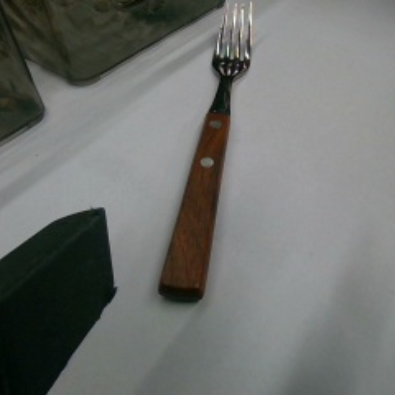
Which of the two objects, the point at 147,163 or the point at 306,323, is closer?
the point at 306,323

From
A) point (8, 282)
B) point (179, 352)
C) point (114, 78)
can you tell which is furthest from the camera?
point (114, 78)

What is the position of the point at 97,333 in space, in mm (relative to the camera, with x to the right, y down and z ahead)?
(-33, 47, 128)

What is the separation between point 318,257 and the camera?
0.14m

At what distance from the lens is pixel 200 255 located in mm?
136

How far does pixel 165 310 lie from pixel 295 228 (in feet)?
0.21

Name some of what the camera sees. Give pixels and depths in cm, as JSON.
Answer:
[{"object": "fork", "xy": [203, 193], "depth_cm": 15.4}]

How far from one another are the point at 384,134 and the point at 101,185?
0.499 feet

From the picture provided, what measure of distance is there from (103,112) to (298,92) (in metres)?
0.11

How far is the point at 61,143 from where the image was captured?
18.8 centimetres

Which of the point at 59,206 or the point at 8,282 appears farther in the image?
the point at 59,206

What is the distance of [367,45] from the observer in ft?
0.82

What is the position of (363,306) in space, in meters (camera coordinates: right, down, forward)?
(0.063, 0.042, 0.129)

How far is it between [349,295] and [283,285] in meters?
0.03

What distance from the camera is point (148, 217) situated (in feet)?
0.52

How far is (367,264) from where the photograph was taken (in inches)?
5.50

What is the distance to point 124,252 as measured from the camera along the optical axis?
14.8cm

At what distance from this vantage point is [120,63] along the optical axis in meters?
0.23
